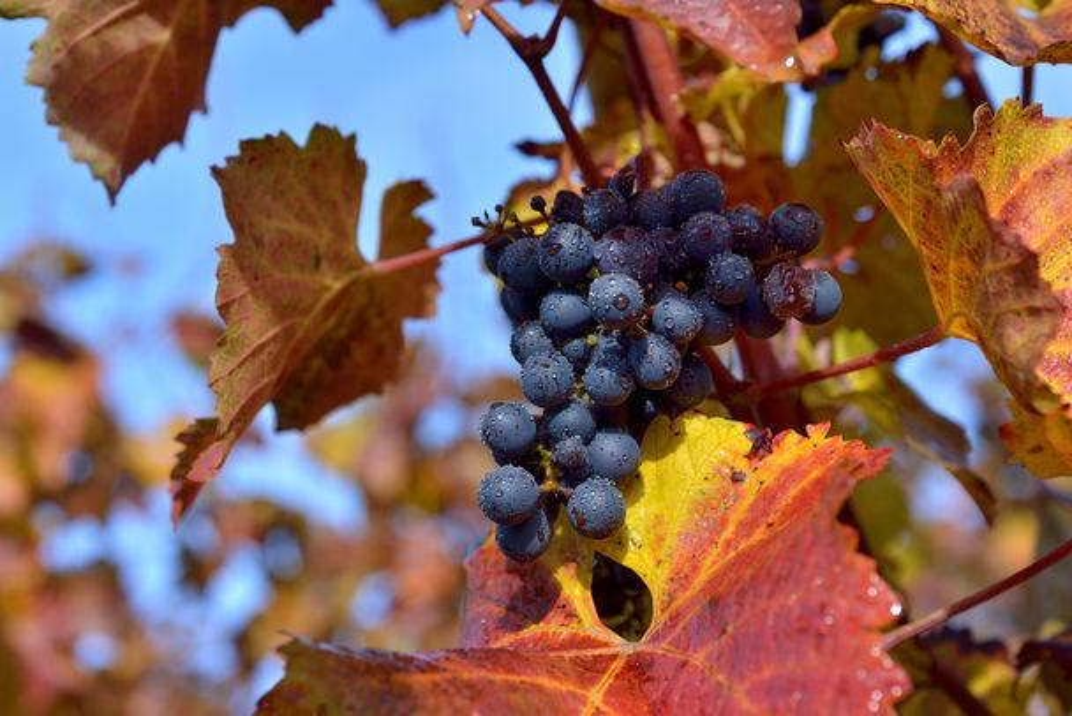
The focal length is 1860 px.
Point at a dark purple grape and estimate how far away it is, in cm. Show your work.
Location: (628, 254)
Edges: (596, 242), (658, 267)
Apparent size = √((658 - 596)² + (267 - 242)²) = 67 px
Real size ≈ 1.3 cm
Distance from the camera = focal length · real size / apparent size = 1860 · 1.3 / 67 = 36.1 cm
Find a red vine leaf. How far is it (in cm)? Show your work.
Location: (700, 575)
Edges: (261, 708), (870, 559)
Apparent size = √((870 - 261)² + (708 - 559)²) = 627 px
Real size ≈ 11.4 cm
Distance from the camera = focal length · real size / apparent size = 1860 · 11.4 / 627 = 33.8 cm
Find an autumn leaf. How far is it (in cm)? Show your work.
Location: (304, 291)
Edges: (180, 514), (353, 140)
Apparent size = √((353 - 180)² + (514 - 140)²) = 412 px
Real size ≈ 9.8 cm
Distance from the camera = focal length · real size / apparent size = 1860 · 9.8 / 412 = 44.2 cm
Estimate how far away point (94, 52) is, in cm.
45.8
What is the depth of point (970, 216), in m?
0.34
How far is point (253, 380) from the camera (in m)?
0.41
